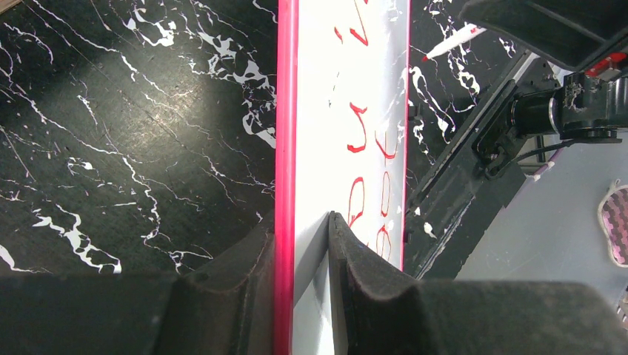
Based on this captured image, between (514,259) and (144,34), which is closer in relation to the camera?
(144,34)

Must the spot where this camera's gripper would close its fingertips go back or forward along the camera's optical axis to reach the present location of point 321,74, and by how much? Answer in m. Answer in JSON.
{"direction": "back", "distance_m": 0.018}

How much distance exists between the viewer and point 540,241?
0.513m

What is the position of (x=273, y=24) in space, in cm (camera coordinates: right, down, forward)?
(-3.6, -16.0, 32.7)

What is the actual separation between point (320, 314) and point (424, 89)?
0.352 m

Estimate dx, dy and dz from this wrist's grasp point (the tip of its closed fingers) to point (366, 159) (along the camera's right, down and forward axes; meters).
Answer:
(0.039, -0.031, 0.054)

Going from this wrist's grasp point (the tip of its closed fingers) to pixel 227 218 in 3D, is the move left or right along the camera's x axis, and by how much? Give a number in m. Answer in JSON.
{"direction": "left", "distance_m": 0.078}

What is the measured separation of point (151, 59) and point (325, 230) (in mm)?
246

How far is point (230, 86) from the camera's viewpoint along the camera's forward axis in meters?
0.314

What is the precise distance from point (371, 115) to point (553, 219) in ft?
1.617

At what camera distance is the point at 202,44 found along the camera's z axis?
30.1 cm

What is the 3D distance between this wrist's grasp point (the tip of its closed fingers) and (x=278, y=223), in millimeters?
41

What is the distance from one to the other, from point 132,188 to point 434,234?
361 millimetres

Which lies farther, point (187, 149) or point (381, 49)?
point (187, 149)

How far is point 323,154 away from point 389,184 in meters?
0.149

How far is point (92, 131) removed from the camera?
0.272m

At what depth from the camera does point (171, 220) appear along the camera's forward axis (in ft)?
0.984

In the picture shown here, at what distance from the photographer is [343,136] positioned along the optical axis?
0.160 meters

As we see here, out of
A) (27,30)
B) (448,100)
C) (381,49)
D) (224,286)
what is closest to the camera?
(224,286)

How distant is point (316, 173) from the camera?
130mm

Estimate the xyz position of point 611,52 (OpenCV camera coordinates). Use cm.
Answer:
(17.3, -7.4, 18.1)

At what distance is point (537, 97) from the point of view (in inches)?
16.75

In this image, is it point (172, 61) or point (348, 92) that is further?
point (172, 61)

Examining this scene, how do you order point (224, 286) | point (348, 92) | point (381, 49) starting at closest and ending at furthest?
point (224, 286) < point (348, 92) < point (381, 49)

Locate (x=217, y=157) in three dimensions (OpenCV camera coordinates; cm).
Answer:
(-8.9, -2.3, 31.3)

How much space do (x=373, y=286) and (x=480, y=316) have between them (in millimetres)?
36

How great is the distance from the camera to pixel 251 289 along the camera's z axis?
7.1cm
